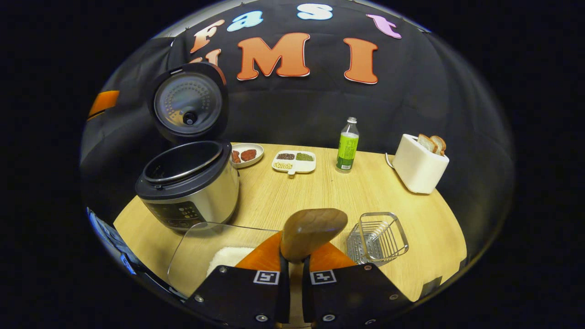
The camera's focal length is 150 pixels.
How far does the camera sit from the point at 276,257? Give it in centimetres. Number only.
9.0
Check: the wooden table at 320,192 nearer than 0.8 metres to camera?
Yes
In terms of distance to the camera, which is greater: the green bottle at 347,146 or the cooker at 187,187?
green bottle
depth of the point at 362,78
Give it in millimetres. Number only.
504
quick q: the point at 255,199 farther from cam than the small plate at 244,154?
No
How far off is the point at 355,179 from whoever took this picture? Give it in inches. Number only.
18.3
